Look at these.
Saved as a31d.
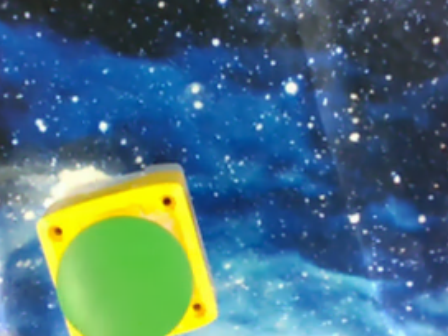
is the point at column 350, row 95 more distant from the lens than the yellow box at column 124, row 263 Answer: Yes.
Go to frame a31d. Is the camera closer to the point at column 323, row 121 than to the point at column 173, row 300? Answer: No.
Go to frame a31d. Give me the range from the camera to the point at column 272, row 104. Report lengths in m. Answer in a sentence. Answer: The range from the camera to the point at column 272, row 104 is 0.401 meters.
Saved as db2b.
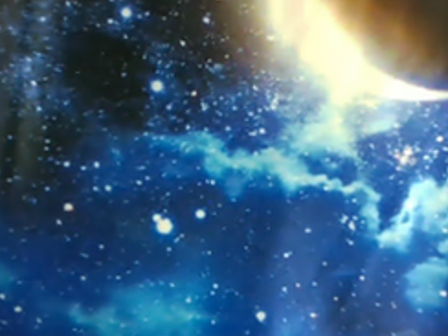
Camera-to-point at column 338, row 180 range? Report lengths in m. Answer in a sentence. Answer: The point at column 338, row 180 is at a depth of 0.409 meters.
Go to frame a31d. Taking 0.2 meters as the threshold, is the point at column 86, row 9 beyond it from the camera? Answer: Yes.
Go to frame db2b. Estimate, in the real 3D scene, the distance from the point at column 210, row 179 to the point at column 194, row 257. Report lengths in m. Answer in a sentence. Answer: A string stretched from the point at column 210, row 179 to the point at column 194, row 257 would measure 0.040 meters.
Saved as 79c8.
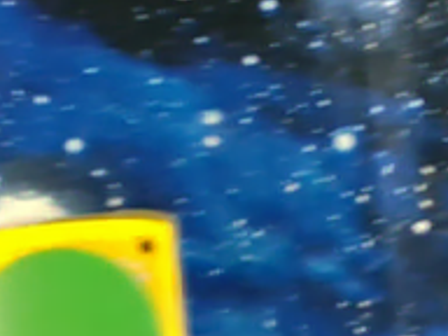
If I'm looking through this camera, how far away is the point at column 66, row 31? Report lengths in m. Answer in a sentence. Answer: The camera is separated from the point at column 66, row 31 by 0.390 meters.
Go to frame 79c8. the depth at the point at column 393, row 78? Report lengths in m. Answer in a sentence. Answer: The estimated depth of the point at column 393, row 78 from the camera is 0.392 meters.
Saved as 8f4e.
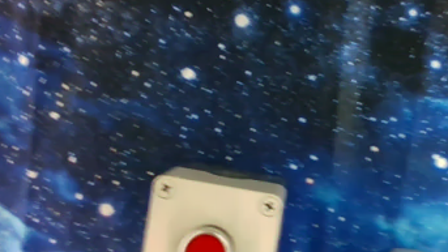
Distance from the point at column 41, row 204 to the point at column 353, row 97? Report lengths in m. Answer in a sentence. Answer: The straight-line distance between the point at column 353, row 97 and the point at column 41, row 204 is 0.236 meters.
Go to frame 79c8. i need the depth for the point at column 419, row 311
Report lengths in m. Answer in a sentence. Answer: As far as I can tell, the point at column 419, row 311 is 0.396 meters from the camera.
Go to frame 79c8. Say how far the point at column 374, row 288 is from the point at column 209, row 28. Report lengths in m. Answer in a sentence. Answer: Measured in 3D, the distance from the point at column 374, row 288 to the point at column 209, row 28 is 0.115 meters.
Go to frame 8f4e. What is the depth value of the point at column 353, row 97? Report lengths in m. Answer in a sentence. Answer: The point at column 353, row 97 sits 0.406 meters from the camera.
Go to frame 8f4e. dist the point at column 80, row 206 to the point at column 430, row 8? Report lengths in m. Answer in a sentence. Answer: The straight-line distance between the point at column 80, row 206 and the point at column 430, row 8 is 0.285 meters.
